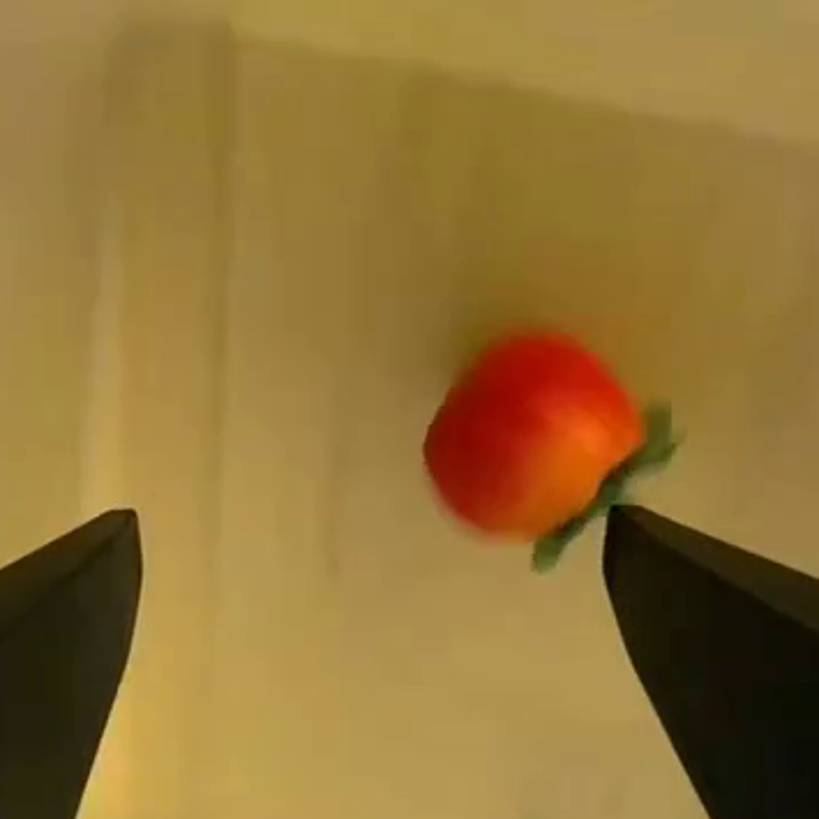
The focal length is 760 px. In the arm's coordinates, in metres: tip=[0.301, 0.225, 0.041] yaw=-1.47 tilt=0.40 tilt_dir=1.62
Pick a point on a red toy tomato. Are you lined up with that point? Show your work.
Red toy tomato: pixel (541, 439)
Where the gripper would land: (415, 484)
Offset right in the image ≈ 0.020 m
Offset up in the image ≈ 0.012 m
Image right, in the arm's axes = (cos(yaw), sin(yaw)) = (cos(-1.47), sin(-1.47)) = (0.101, -0.995)
Image up, in the arm's axes = (-sin(yaw), cos(yaw)) = (0.995, 0.101)
Move = offset right × image right + offset up × image up = 0.020 × (0.101, -0.995) + 0.012 × (0.995, 0.101) = (0.014, -0.019) m
New position = tip + move = (0.301, 0.225) + (0.014, -0.019) = (0.315, 0.206) m
Length of the move = √(0.014² + (-0.019)²) = 0.024 m
Lined up (within 0.02 m)? 0.024 ≥ 0.02, so no
